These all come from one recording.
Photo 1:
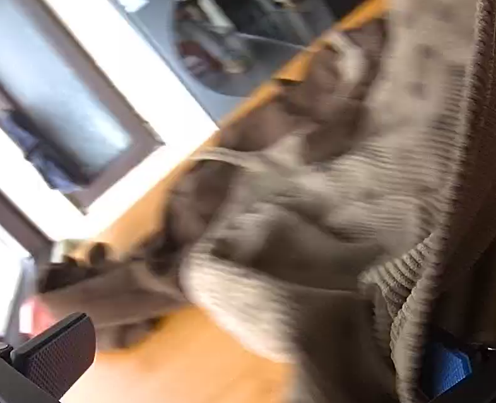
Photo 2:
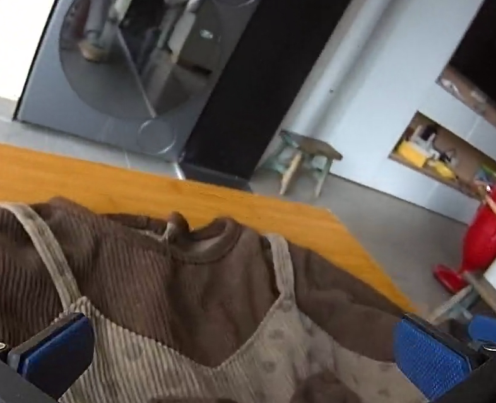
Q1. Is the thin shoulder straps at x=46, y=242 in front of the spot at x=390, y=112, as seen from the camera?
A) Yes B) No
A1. A

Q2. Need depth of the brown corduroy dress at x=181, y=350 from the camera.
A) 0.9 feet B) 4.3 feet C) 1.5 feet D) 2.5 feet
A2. A

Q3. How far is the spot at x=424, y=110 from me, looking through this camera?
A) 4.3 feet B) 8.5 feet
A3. B

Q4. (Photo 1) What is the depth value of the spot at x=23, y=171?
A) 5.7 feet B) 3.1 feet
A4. A

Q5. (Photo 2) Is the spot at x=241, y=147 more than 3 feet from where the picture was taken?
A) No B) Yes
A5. B

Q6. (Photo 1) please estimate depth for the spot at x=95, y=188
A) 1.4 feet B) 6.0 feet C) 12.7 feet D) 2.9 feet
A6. B

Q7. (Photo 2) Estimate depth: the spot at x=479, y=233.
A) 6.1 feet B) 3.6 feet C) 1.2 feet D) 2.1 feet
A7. A

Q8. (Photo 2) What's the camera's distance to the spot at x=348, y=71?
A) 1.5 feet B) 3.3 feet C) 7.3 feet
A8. C

